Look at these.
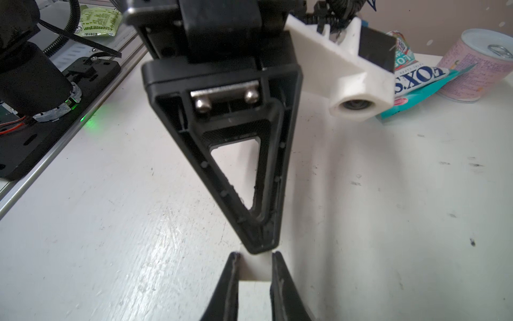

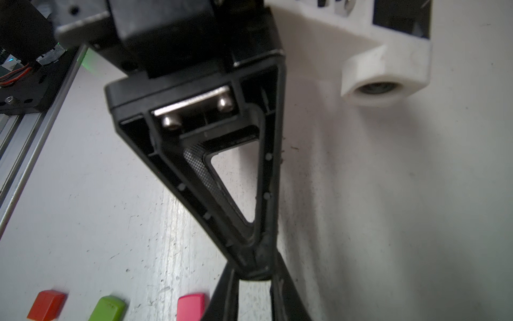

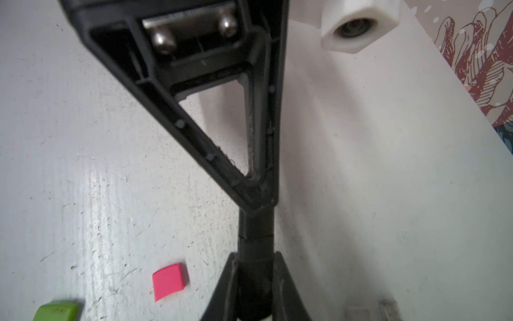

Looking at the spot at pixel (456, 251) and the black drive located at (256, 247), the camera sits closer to the black drive located at (256, 247).
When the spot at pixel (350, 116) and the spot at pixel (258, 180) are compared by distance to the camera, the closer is the spot at pixel (258, 180).
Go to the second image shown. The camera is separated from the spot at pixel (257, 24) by 6 centimeters.
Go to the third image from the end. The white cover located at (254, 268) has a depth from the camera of 9 centimeters.
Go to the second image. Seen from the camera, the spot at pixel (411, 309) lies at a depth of 13 centimeters.
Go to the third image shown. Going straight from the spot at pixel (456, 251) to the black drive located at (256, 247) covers 27 centimeters.
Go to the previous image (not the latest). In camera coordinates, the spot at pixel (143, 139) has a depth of 6 centimeters.
